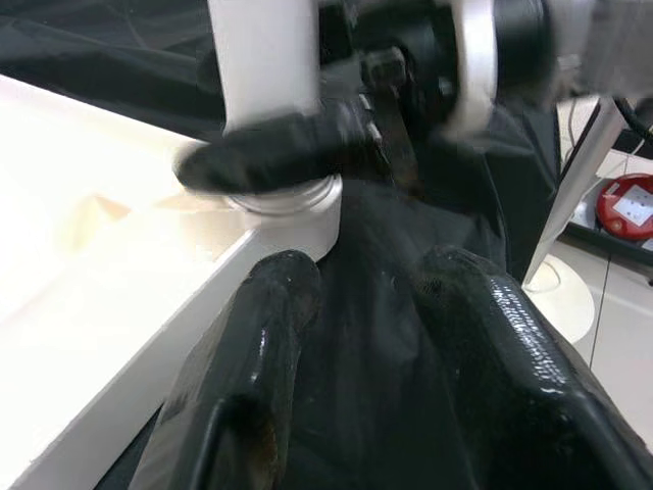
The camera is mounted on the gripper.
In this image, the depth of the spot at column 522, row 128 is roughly 287 mm.
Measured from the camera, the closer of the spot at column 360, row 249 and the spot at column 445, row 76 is the spot at column 445, row 76.
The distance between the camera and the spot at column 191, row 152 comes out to 154 mm.
